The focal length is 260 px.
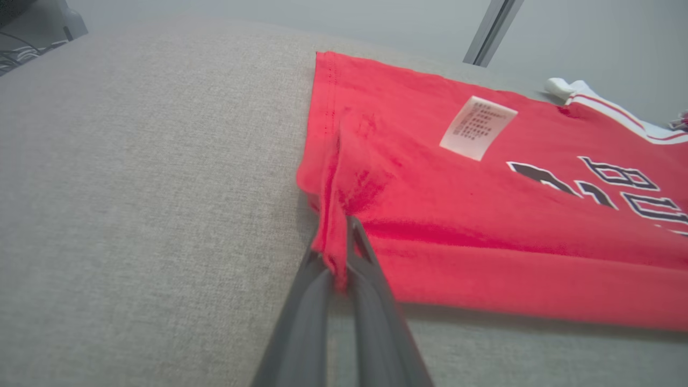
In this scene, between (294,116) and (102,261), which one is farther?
(294,116)

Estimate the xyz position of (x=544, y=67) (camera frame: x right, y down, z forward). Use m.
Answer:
(0.511, -0.311, 0.659)

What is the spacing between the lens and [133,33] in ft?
0.87

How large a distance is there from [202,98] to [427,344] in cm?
20.6

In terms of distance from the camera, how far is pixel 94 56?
22.0cm

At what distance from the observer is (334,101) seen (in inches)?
8.07

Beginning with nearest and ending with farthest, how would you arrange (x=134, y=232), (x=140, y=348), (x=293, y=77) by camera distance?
1. (x=140, y=348)
2. (x=134, y=232)
3. (x=293, y=77)

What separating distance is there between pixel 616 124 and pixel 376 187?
285 mm

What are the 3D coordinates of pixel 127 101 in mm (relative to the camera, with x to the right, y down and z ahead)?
(-151, -61, 179)

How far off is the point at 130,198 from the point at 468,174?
0.18 metres

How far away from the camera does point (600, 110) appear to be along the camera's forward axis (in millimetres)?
251

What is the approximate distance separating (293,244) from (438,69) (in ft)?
0.90

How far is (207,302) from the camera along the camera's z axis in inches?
4.13

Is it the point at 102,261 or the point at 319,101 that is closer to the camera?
the point at 102,261

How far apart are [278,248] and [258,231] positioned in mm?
13

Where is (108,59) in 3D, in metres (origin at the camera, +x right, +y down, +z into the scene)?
(-0.204, -0.112, 0.218)

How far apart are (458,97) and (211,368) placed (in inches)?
10.16

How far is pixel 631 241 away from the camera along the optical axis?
14.3cm

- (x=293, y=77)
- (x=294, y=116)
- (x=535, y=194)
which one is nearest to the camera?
(x=535, y=194)

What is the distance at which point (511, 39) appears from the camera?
0.62m

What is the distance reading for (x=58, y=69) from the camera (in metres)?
0.20

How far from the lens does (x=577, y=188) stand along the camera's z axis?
178 millimetres

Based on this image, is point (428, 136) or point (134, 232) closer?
point (134, 232)
